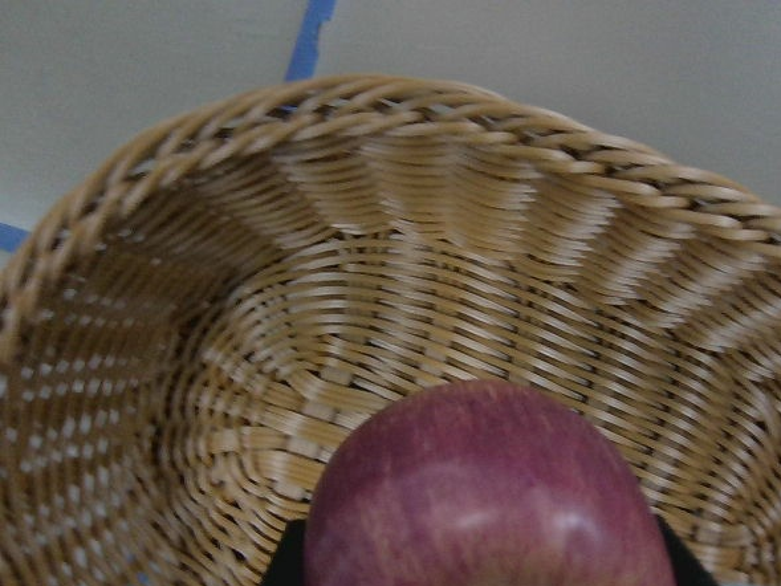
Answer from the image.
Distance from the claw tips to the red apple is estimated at 3.5 cm.
